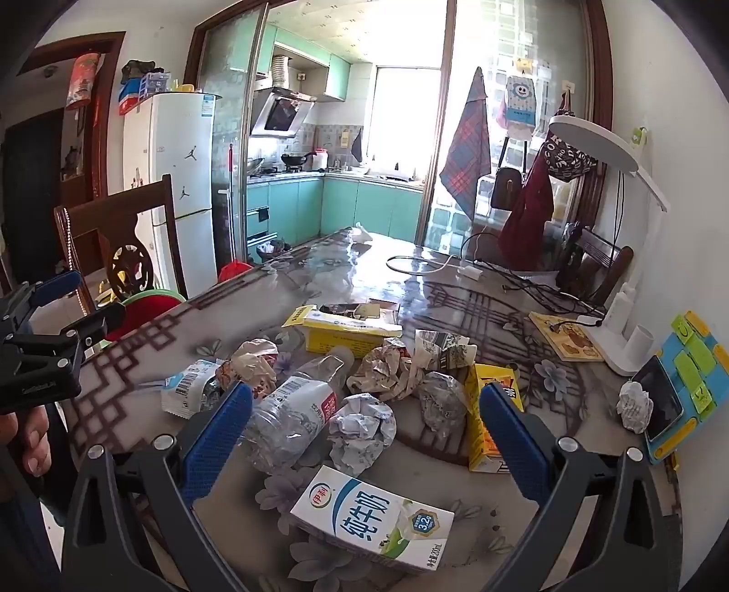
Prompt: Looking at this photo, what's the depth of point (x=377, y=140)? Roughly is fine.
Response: It's roughly 291 cm from the lens.

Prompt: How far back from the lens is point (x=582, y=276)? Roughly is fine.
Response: That's 79 cm.

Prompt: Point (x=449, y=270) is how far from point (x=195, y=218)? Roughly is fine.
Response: roughly 170 cm

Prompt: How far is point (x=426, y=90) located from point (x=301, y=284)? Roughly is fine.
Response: Best guess: 321 cm.

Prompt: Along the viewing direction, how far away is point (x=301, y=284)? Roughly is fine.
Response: It's roughly 52 cm from the lens.

